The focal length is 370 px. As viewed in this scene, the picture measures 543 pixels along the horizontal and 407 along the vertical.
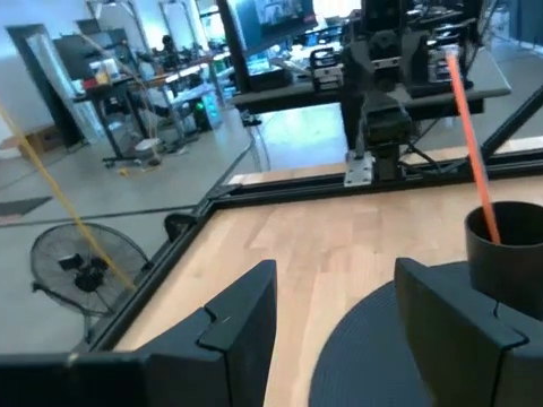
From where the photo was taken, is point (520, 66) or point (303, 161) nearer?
point (303, 161)

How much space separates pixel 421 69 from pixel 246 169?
316.6 cm

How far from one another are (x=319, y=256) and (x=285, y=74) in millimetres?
752

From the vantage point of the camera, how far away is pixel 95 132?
18.580ft

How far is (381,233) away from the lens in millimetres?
568

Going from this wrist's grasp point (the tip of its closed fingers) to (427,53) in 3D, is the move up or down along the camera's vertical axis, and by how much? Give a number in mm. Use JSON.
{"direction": "up", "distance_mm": 188}

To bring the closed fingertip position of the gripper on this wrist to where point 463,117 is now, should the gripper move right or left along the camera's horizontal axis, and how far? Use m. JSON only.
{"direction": "right", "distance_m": 0.158}

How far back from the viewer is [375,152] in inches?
26.64

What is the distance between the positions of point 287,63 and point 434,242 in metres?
0.803

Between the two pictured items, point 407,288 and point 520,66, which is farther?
point 520,66

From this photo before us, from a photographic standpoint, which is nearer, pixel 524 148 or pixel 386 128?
pixel 386 128

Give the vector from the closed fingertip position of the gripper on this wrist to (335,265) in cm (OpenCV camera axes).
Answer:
(7.5, 7.0, 41.9)

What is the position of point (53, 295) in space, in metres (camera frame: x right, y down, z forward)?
(-1.069, 0.455, 1.874)

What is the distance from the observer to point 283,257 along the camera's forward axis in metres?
0.582

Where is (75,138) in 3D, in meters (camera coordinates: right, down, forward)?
(-3.088, -1.027, 6.019)

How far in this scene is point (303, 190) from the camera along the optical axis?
0.735 metres

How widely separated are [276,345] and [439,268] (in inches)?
9.10

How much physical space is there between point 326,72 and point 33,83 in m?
6.449

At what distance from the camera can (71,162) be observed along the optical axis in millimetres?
5410

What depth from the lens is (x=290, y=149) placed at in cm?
335.1

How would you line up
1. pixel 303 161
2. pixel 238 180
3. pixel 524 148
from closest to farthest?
pixel 524 148 < pixel 238 180 < pixel 303 161

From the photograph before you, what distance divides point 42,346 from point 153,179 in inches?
89.32

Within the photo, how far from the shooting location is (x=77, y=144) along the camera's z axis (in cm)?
614.3

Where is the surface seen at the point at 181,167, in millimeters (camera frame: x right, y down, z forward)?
(-967, -386, 4070)

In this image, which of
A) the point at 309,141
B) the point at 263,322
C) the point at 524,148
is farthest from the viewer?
the point at 309,141

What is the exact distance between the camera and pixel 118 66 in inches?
166.12

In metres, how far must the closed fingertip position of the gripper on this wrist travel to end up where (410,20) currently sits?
0.445
